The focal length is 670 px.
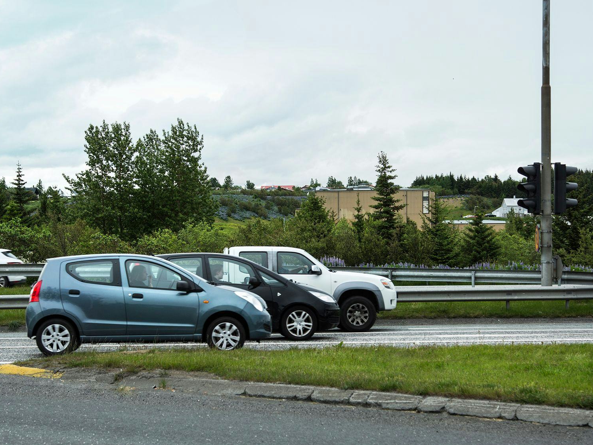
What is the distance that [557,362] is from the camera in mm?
8177

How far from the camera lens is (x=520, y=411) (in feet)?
20.1

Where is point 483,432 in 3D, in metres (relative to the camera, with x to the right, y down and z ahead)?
(1.57, 1.76, 5.71)

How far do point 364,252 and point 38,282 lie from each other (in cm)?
1900

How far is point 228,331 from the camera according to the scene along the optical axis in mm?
10112

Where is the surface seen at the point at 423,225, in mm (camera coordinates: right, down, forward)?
(10840, 254, 57751)

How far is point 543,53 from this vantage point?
15.8 meters

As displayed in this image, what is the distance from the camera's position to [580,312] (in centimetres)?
1699

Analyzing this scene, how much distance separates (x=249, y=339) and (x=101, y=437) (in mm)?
4876

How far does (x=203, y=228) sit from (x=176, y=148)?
50.0 meters

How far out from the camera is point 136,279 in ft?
33.1

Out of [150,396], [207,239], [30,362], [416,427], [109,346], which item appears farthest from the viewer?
[207,239]

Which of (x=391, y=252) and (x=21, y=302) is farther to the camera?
(x=391, y=252)

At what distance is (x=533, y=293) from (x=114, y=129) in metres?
61.3

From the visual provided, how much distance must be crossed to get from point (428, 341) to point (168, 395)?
6.15 m

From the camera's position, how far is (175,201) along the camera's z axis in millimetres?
74018

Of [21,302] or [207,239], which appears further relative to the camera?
[207,239]

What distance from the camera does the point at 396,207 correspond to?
6356 centimetres

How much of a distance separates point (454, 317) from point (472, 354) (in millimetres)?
7956

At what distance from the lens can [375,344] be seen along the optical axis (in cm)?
1133

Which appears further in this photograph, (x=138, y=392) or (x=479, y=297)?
(x=479, y=297)

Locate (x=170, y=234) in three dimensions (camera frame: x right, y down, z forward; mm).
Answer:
(-5219, 483, 27507)

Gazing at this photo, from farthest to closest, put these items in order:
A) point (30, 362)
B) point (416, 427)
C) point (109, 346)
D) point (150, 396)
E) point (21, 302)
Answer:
1. point (21, 302)
2. point (109, 346)
3. point (30, 362)
4. point (150, 396)
5. point (416, 427)
